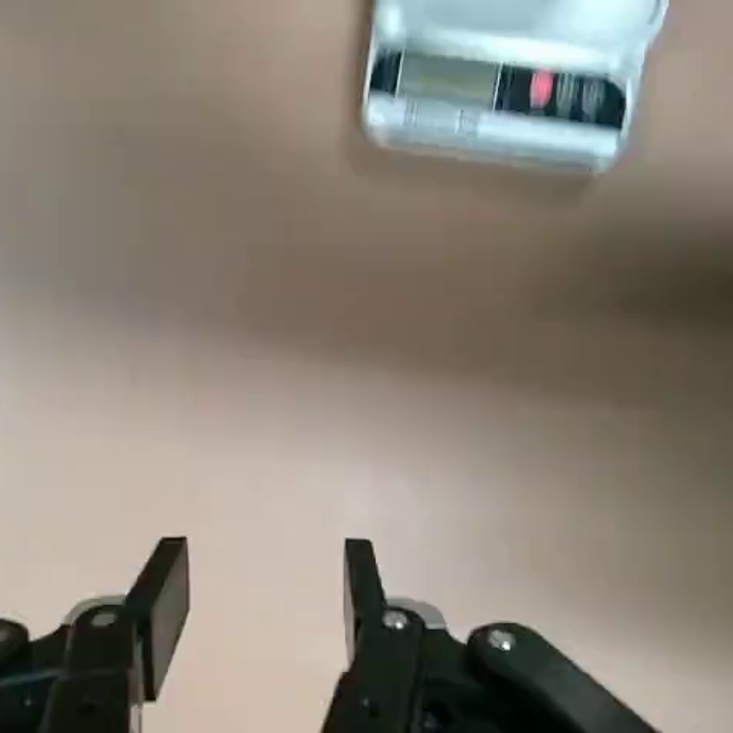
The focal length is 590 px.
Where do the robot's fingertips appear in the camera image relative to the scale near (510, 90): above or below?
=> below
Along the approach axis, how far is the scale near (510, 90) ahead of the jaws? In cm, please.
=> approx. 19 cm
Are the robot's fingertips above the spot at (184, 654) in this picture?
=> yes
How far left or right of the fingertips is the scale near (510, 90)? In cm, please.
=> right: 12 cm
